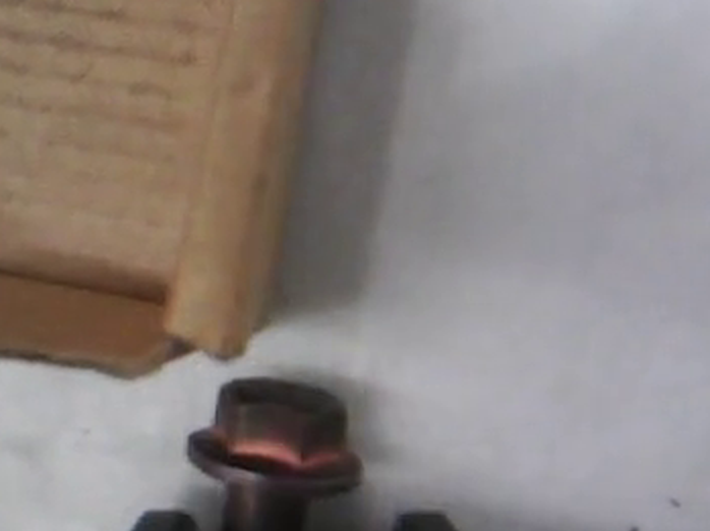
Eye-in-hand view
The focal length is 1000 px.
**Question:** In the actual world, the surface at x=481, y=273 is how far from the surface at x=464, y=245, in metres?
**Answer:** 0.004 m

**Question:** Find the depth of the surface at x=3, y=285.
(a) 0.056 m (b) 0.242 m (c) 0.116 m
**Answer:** c

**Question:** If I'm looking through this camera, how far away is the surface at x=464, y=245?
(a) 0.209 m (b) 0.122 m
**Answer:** b

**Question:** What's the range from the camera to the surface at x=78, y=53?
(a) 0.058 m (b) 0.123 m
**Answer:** b

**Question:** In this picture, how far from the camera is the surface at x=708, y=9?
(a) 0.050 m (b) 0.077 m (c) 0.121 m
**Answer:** c

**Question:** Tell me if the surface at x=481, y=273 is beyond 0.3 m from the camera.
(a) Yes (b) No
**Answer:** b

